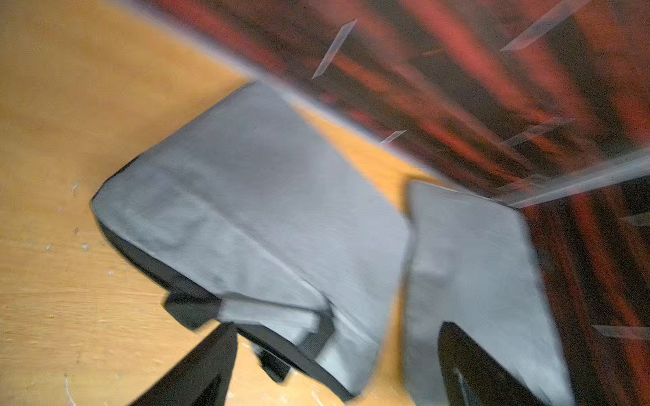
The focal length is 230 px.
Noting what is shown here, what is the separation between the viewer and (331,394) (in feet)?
1.07

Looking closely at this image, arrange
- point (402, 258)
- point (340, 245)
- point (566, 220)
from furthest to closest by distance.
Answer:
point (566, 220), point (402, 258), point (340, 245)

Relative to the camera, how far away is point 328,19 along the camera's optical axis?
34.7 cm

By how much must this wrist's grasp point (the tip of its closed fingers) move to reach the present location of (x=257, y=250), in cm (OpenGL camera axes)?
(-8.9, -0.8, -19.7)

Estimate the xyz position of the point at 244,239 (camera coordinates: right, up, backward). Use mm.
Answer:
(-104, -45, -289)

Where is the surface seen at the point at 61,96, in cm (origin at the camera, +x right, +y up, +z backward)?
(-31.9, 11.9, -27.2)

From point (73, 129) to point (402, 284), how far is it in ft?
1.71

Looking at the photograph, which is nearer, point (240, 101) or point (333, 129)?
point (240, 101)

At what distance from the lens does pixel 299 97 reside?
1.543ft

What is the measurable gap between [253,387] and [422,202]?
0.44 meters

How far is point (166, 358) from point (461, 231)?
1.768 ft

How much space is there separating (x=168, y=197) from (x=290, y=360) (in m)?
0.23

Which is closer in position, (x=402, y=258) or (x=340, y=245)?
(x=340, y=245)

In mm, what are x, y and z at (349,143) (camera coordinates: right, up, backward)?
(51, 124, -514)

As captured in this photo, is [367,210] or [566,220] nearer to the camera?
[367,210]

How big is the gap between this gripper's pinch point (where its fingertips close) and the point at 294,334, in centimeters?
21.5

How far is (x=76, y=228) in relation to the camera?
24.2 cm

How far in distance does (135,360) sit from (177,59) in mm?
394

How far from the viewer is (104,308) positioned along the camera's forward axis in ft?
0.77

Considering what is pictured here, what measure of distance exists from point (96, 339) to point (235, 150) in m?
0.24

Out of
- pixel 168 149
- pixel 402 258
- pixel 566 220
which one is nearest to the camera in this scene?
pixel 168 149

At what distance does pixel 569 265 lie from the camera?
23.39 inches

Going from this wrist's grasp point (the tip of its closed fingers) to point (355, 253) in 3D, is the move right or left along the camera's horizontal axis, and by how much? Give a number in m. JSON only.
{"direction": "right", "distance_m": 0.048}

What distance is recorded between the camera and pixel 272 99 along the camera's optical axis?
0.40 metres

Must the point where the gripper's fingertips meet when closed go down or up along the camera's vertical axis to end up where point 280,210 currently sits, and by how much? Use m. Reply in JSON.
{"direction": "up", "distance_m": 0.039}

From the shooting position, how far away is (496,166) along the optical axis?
61.7 cm

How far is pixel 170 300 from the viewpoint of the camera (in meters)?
0.24
